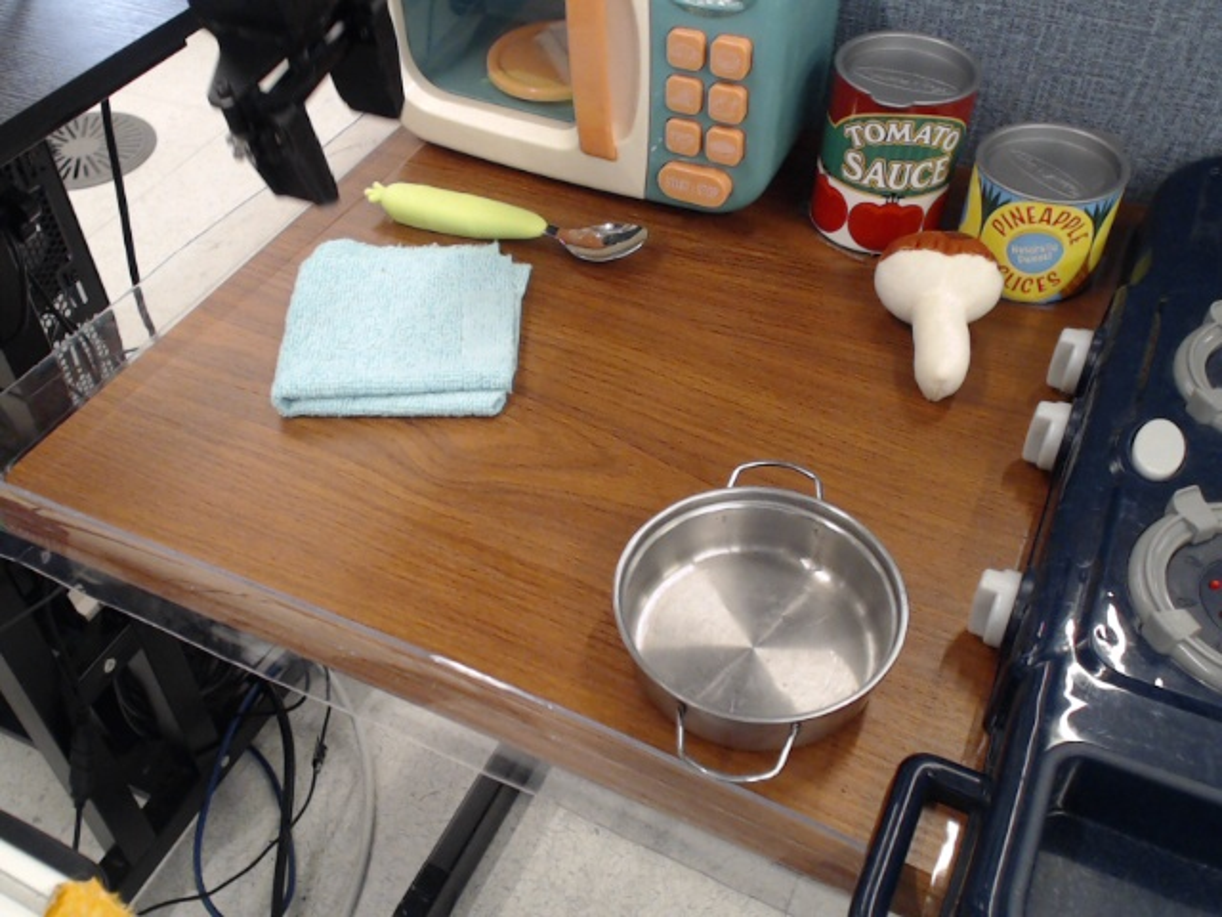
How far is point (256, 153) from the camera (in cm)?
42.7
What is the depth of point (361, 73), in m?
0.483
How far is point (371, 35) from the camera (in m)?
0.464
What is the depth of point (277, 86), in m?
0.439
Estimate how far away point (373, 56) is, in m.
0.473
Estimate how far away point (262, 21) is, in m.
0.422
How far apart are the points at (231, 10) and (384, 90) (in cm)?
7.7
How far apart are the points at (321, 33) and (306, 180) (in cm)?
5.4
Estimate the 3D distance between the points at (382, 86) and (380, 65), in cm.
1.1
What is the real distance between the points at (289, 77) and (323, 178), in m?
0.039
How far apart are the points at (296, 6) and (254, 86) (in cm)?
3.3
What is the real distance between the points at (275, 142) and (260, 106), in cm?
1.5
